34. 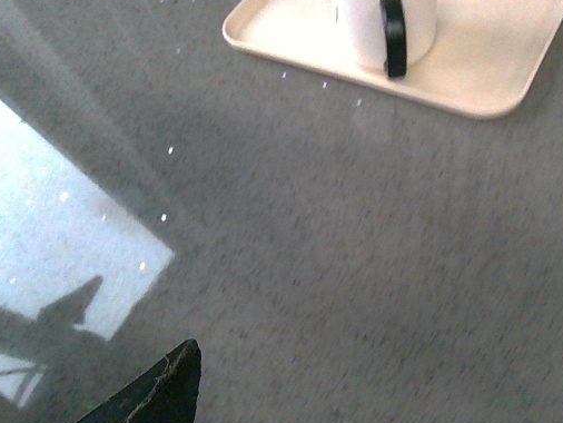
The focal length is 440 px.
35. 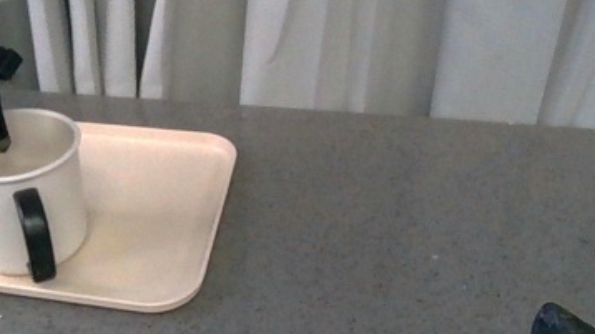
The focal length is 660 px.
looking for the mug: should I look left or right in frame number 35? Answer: left
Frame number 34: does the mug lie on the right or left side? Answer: right
